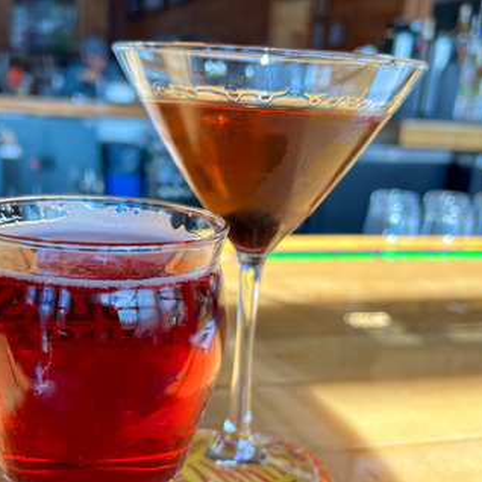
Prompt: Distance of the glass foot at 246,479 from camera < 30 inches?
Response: Yes

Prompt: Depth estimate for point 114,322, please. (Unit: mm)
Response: 397

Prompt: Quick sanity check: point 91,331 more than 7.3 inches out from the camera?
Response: Yes

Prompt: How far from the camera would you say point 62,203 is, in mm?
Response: 464

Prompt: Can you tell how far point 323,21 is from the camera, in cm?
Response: 406.7

